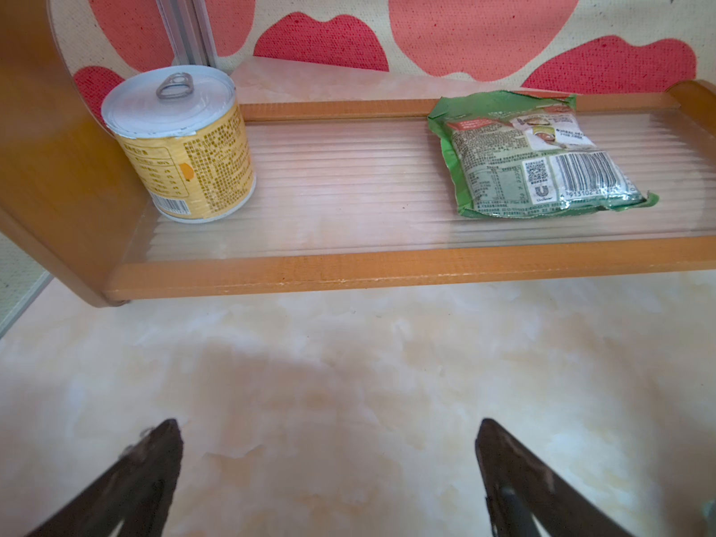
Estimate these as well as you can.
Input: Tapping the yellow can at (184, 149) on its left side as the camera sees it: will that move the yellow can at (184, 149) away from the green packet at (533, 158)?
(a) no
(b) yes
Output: a
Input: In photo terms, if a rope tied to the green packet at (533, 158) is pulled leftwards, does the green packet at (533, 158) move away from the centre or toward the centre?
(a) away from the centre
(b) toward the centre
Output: b
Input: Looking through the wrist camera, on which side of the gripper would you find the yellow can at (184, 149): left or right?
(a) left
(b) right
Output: a
